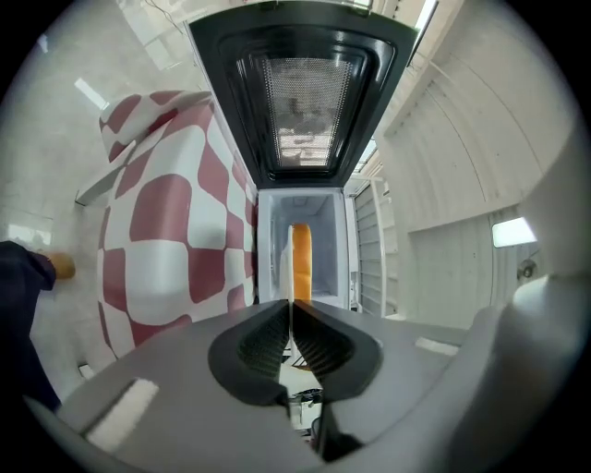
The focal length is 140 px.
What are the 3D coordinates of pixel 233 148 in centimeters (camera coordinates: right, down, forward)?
(-11.1, -15.8, 22.6)

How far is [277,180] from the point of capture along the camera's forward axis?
0.33 meters

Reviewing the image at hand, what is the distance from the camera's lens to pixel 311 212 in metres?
0.59

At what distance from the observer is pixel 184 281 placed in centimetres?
11.7

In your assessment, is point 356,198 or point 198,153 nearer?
point 198,153

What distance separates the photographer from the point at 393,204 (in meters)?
2.08

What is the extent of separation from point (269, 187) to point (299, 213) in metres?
0.27

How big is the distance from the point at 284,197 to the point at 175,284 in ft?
1.08

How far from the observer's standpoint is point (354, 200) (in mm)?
2053

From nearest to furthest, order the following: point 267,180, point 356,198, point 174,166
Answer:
point 174,166 < point 267,180 < point 356,198

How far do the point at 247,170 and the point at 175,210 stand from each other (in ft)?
0.73

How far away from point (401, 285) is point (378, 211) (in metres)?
1.37

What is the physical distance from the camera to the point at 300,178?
0.33 m

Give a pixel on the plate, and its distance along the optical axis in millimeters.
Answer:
(288, 260), 128 millimeters

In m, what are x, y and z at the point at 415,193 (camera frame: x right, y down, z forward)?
(1.995, -0.646, 1.815)

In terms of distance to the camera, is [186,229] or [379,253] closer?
[186,229]

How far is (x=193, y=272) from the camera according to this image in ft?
0.44

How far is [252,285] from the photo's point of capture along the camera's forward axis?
34.5 cm
